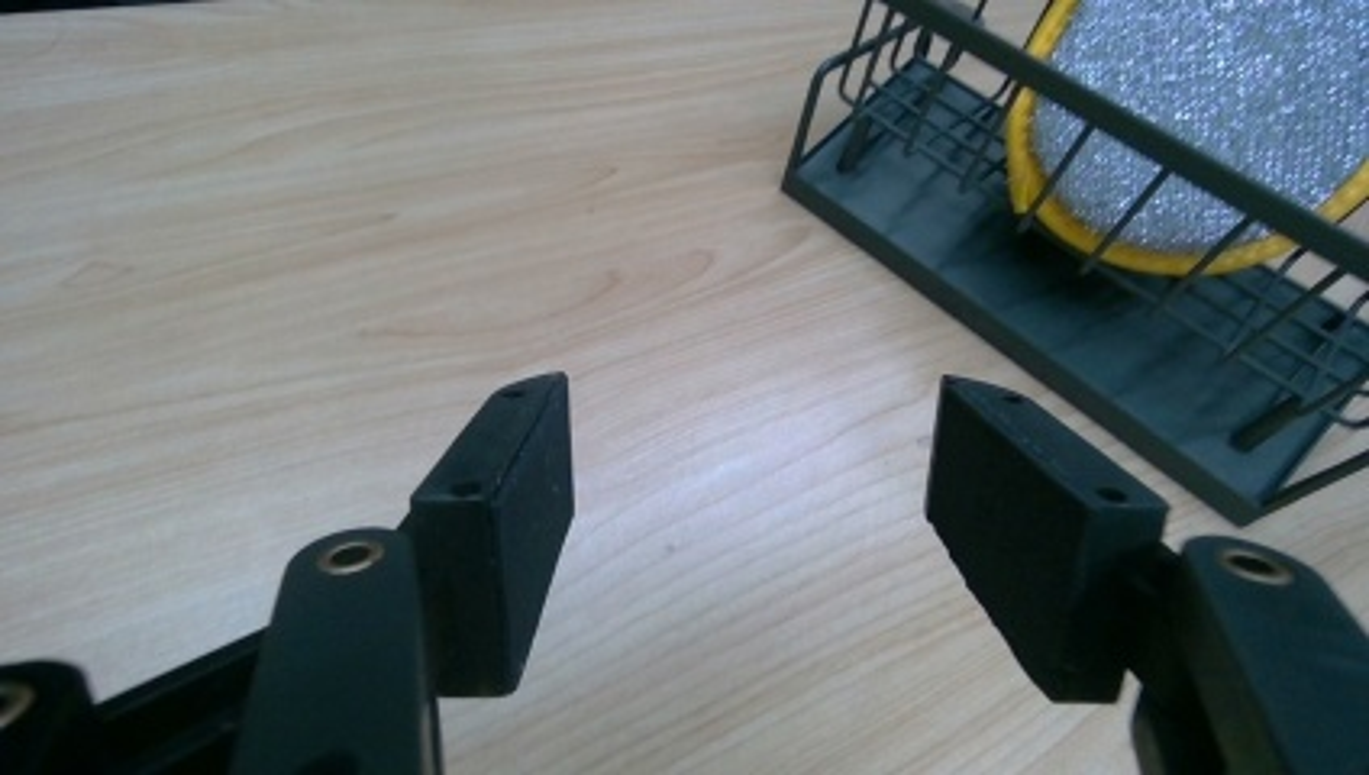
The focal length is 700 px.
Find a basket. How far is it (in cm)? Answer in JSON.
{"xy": [1215, 414], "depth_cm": 26.3}
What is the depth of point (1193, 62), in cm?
23.5
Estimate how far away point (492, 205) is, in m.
0.297
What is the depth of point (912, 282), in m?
0.304
